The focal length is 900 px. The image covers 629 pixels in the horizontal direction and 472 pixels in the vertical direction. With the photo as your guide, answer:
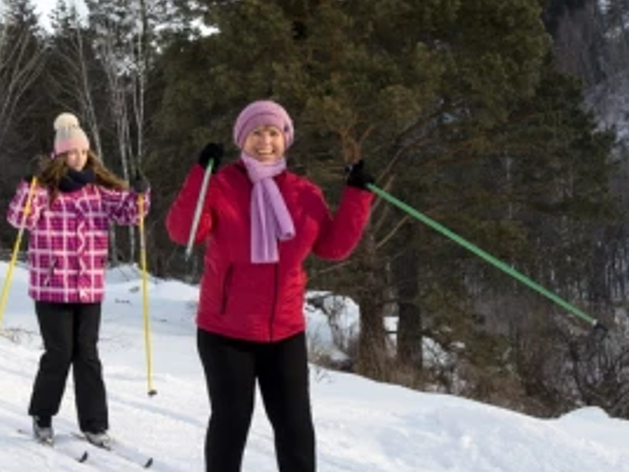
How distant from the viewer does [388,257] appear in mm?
14874

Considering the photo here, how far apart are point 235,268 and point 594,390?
9.99 metres

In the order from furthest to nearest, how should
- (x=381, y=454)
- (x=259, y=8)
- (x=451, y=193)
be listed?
(x=451, y=193) → (x=259, y=8) → (x=381, y=454)

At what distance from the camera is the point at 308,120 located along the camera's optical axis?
1267 centimetres

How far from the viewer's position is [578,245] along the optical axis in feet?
56.2

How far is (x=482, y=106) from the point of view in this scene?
46.8 feet

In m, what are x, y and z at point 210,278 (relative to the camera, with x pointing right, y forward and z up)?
(-0.44, 3.80, -0.18)

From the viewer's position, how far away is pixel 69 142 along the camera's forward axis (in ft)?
18.3

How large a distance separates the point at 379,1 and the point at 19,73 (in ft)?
64.5

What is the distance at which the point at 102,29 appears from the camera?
2958 cm

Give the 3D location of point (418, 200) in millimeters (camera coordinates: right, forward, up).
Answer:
(1760, 15328, 596)

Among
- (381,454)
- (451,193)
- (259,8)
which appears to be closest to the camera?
(381,454)

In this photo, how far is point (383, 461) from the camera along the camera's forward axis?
5.22 metres

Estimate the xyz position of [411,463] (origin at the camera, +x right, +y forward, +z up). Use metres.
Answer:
(0.56, 5.19, -1.30)

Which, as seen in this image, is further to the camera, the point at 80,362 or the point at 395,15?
the point at 395,15

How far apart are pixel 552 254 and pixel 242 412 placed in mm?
13705

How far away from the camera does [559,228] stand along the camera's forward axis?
876 inches

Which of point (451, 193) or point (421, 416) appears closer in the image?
point (421, 416)

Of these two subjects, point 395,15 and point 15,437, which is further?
point 395,15

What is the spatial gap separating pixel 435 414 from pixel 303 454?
2.46 m

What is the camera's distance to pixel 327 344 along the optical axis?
52.5ft

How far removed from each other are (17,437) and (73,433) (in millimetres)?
341

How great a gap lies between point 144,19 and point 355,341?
17.7 meters
